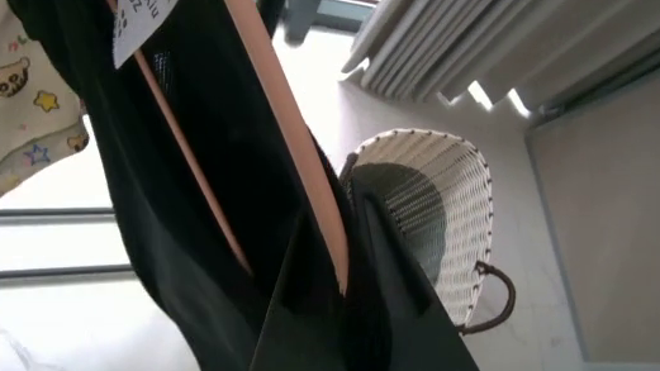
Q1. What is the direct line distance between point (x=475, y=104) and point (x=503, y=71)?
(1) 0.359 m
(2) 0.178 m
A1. (2) 0.178 m

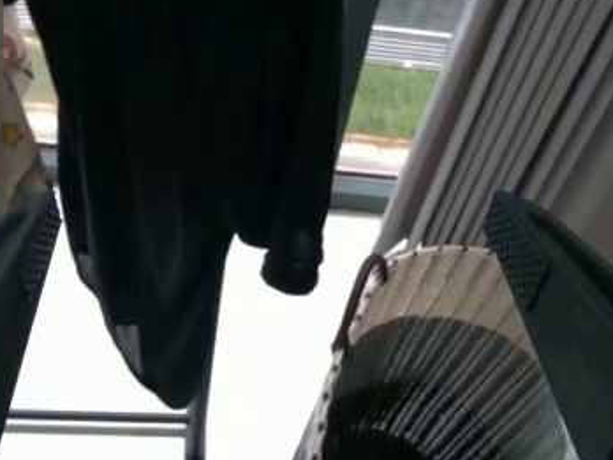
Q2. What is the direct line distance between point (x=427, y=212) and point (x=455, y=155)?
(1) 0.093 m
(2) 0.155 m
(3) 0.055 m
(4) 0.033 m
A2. (2) 0.155 m

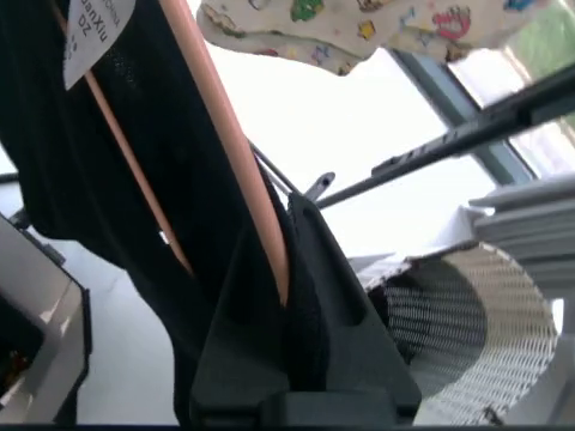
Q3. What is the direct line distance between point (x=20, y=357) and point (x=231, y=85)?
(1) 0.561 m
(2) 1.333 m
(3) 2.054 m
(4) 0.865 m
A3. (4) 0.865 m

